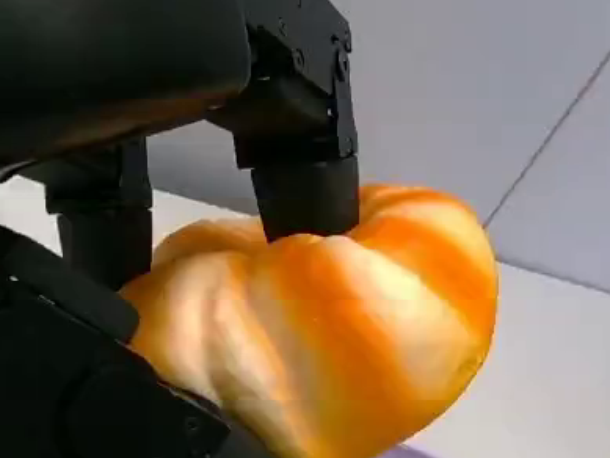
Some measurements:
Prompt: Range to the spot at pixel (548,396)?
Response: 40 centimetres.

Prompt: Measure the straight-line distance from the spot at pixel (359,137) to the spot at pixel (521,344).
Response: 18 centimetres.

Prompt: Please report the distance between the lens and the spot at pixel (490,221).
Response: 49 centimetres.

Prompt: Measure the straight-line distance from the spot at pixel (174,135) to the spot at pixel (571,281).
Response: 35 centimetres.

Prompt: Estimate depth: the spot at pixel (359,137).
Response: 44 centimetres.

